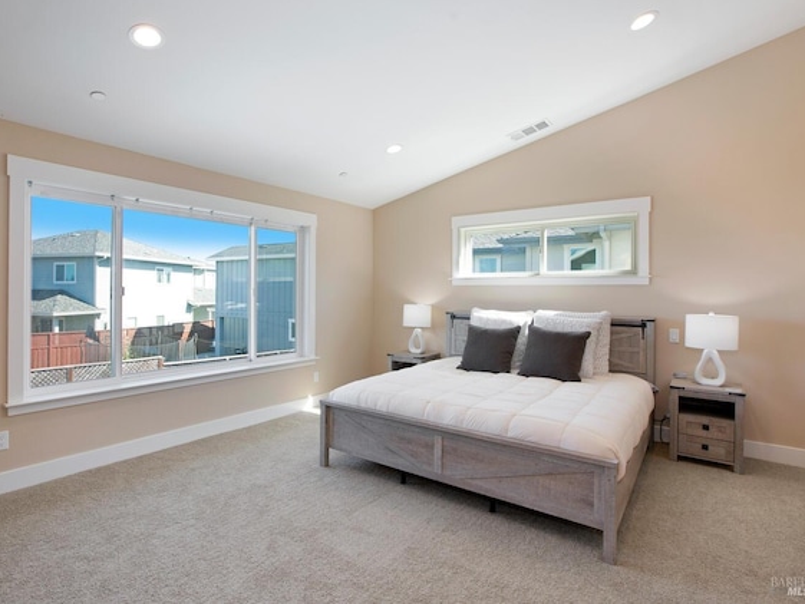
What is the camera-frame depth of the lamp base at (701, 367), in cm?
352.5
